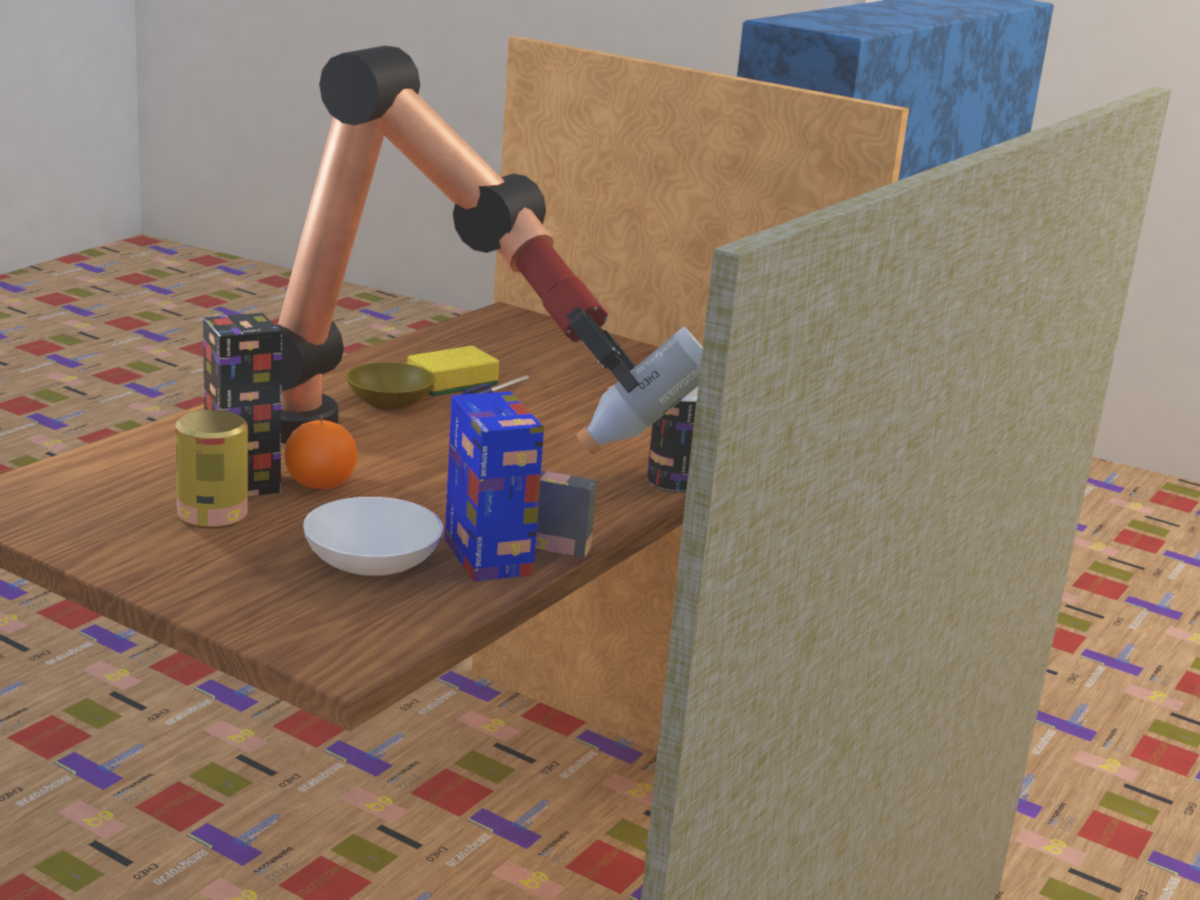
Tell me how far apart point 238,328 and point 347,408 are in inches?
13.61

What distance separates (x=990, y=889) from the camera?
2303 mm

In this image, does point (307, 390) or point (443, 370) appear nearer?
point (307, 390)

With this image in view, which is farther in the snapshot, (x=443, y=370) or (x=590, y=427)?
(x=443, y=370)

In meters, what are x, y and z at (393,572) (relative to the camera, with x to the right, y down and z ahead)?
(-0.208, 0.124, 1.627)

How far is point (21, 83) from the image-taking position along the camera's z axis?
4533mm

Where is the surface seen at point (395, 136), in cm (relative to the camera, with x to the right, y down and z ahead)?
(-22.7, -34.9, 179.2)

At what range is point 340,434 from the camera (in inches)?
71.13

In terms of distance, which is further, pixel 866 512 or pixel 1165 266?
pixel 1165 266

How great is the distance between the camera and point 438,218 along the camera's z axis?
15.179ft

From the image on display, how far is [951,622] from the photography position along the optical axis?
5.725 ft

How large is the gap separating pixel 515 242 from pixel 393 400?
1.065 feet

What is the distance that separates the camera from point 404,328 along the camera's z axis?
14.706 feet

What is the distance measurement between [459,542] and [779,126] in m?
0.830

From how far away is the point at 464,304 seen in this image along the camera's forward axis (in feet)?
15.351

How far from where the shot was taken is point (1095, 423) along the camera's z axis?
81.00 inches

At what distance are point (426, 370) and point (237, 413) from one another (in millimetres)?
408
